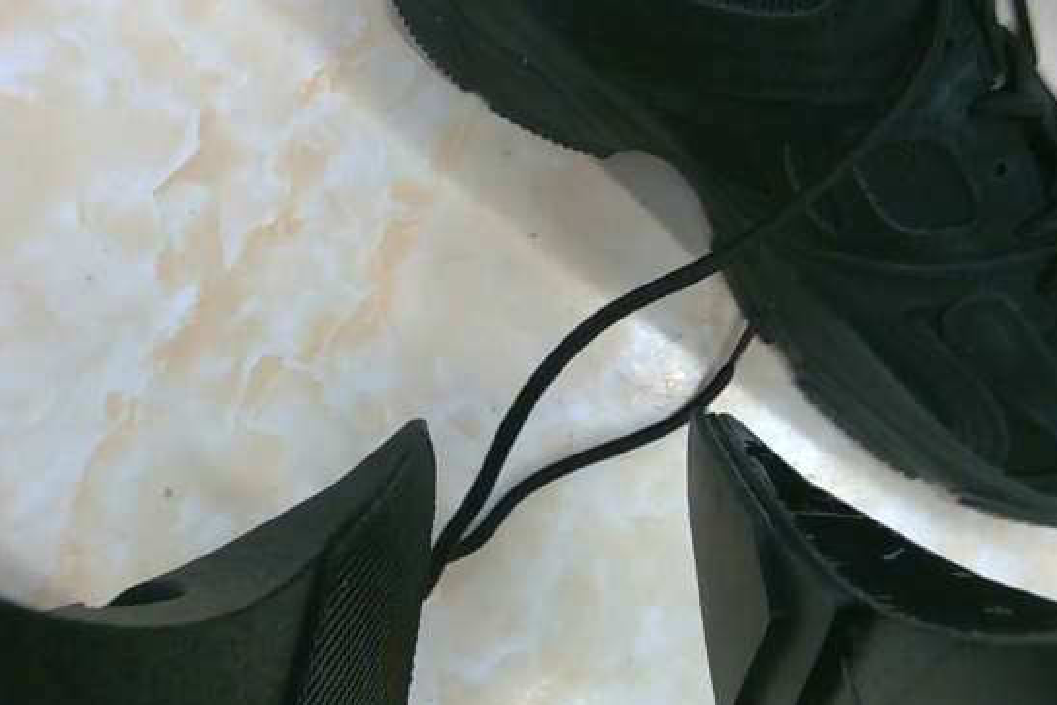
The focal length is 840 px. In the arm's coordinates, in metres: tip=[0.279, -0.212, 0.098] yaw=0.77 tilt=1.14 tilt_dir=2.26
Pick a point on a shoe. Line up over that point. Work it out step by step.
Shoe: pixel (972, 292)
Going straight down, the gripper lands at: (514, 477)
Gap right in the image ≈ 0.097 m
Gap up in the image ≈ 0.038 m
Image right, in the arm's axes = (cos(yaw), sin(yaw)) = (cos(0.77), sin(0.77)) = (0.718, 0.696)
Image up, in the arm's axes = (-sin(yaw), cos(yaw)) = (-0.696, 0.718)
Move = gap right × image right + gap up × image up = 0.097 × (0.718, 0.696) + 0.038 × (-0.696, 0.718) = (0.043, 0.095) m
Goal = tip + move = (0.279, -0.212) + (0.043, 0.095) = (0.322, -0.117) m
Length of the move = √(0.043² + 0.095²) = 0.104 m
Lined up before moving (within 0.02 m)? 0.104 ≥ 0.02, so no
